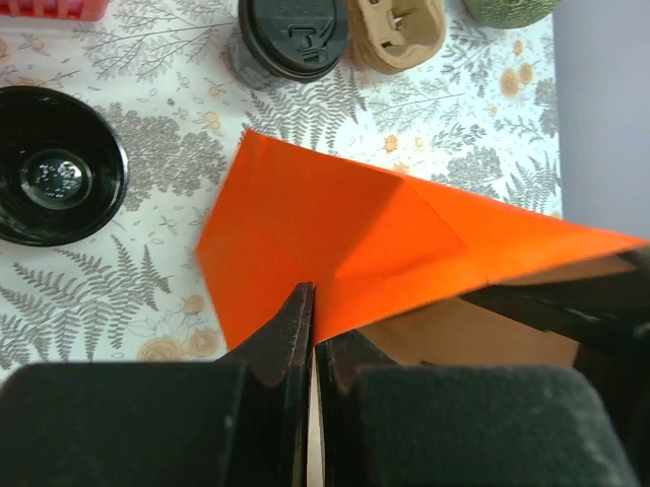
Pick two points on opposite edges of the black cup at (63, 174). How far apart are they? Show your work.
Real size ≈ 8.6 cm
Endpoints: (63, 94), (63, 244)
Size in the image = 244 - 94 = 150 px
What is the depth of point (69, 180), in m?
0.304
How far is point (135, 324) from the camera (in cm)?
35.3
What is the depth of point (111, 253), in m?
0.339
